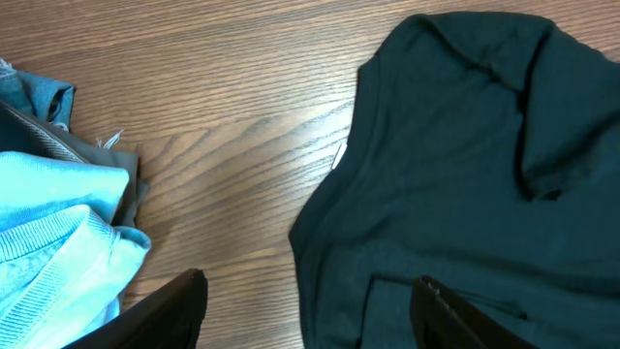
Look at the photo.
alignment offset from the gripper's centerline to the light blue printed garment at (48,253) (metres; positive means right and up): -0.14, -0.04
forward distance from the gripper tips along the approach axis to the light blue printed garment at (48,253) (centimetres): 6
